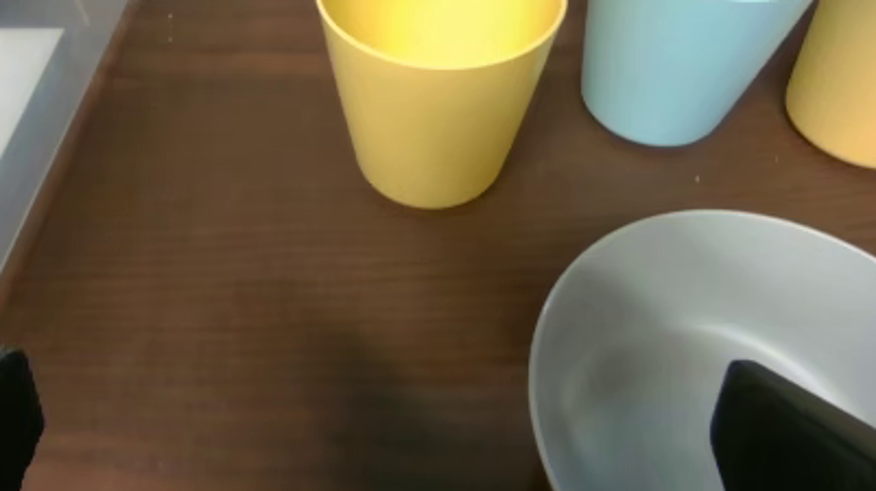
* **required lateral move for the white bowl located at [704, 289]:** Right
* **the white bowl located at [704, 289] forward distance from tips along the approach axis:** 109 millimetres
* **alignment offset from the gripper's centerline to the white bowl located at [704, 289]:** 104 millimetres to the right, 57 millimetres down
